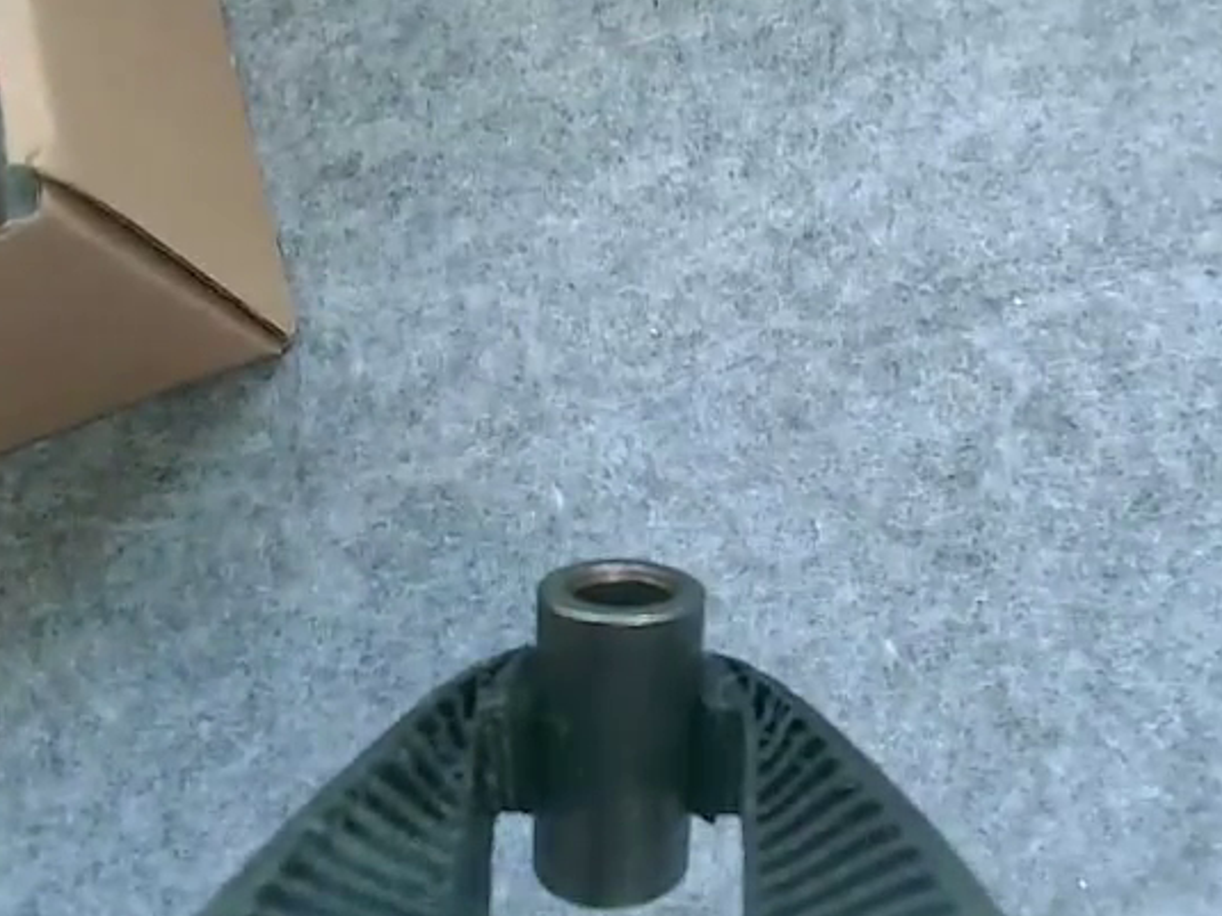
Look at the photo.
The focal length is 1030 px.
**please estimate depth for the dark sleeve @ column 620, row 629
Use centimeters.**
about 11 centimeters

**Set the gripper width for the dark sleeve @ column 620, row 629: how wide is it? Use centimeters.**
about 2 centimeters

